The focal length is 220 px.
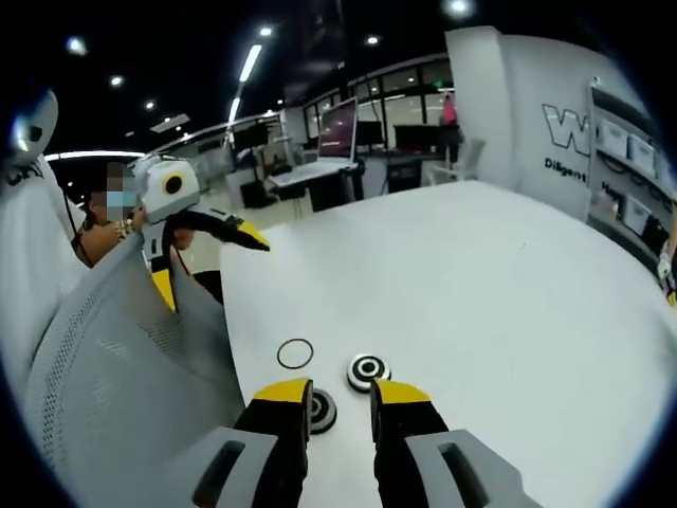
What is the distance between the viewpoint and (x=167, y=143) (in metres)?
3.19

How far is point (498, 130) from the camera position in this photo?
51.75 inches

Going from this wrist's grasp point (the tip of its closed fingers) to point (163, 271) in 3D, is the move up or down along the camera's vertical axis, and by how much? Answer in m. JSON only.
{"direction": "up", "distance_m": 0.059}

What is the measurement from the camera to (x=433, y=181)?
1.68 meters

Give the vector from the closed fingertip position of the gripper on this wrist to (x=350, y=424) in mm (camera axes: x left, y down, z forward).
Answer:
(-4, 79, 42)

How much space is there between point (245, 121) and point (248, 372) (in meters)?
5.35

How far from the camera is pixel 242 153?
2.90 meters

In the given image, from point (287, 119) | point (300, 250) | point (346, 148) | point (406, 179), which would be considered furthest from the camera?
point (287, 119)

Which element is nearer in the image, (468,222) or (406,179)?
(468,222)

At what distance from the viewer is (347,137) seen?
0.63 m

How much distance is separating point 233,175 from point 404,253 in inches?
130.79

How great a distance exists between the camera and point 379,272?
0.36 m

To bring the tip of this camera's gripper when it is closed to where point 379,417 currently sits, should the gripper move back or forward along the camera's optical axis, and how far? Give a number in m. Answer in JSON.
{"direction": "back", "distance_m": 0.053}

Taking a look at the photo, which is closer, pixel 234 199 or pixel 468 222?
pixel 468 222

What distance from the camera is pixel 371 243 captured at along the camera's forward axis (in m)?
0.45

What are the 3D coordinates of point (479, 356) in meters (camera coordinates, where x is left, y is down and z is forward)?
(-0.155, 0.098, 0.204)

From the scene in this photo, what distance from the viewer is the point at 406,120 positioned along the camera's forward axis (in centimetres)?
290.9

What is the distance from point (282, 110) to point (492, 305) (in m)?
5.33

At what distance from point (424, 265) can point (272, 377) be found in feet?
0.95

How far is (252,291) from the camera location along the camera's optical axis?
353 mm

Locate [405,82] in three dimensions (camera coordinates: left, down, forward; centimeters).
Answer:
(-102.3, -298.7, 253.8)

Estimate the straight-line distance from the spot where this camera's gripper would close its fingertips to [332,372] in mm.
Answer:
105

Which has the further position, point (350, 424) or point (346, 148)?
point (346, 148)

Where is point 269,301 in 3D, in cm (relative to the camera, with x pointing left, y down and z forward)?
(11.1, 4.9, 32.9)

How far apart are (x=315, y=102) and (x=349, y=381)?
17.372 feet

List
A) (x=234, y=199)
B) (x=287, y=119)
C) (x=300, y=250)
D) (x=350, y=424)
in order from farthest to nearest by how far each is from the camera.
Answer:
(x=287, y=119)
(x=234, y=199)
(x=300, y=250)
(x=350, y=424)

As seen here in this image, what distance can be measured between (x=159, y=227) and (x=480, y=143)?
7.370 ft
